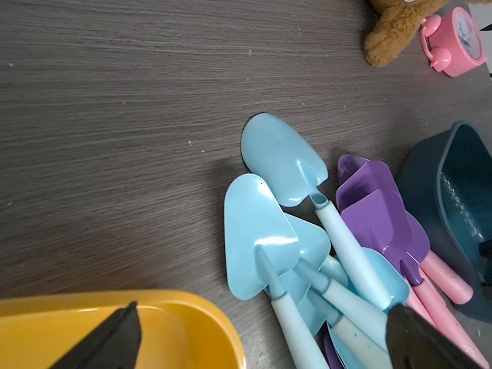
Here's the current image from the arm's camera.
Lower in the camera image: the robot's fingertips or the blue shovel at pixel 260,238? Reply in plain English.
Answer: In the camera image, the robot's fingertips appear lower than the blue shovel at pixel 260,238.
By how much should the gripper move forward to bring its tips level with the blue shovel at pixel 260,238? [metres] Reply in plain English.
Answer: The approach depth from the fingertips to the blue shovel at pixel 260,238 is about 0.111 metres.
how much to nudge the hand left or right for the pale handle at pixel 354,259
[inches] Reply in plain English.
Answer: The left-right offset of the pale handle at pixel 354,259 with respect to the end effector is 3.3 inches right.
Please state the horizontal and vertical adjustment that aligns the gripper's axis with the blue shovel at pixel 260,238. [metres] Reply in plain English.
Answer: The in-plane displacement from the gripper axis to the blue shovel at pixel 260,238 amounts to 0.002 metres right and 0.056 metres down.
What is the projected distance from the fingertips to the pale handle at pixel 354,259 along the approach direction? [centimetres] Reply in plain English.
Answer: Ignoring sideways offset, the pale handle at pixel 354,259 is ahead of the fingertips along the tool axis by 11.6 centimetres.
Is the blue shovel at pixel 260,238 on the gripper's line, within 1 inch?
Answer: nope
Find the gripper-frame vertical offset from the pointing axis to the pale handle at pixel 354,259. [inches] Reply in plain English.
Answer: In the end effector's frame, the vertical correction needed to align with the pale handle at pixel 354,259 is 3.3 inches down.
